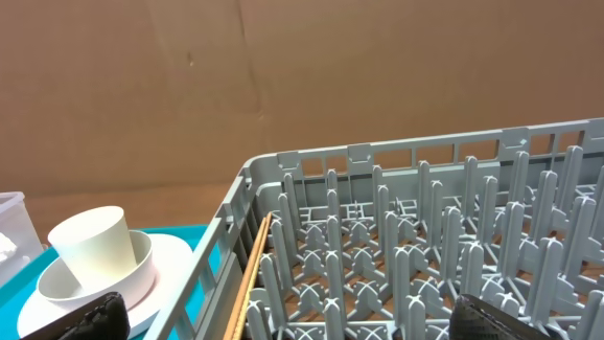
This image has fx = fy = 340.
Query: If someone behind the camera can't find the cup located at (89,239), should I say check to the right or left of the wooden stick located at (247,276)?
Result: left
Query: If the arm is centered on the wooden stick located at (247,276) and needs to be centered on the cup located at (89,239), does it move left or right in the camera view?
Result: left
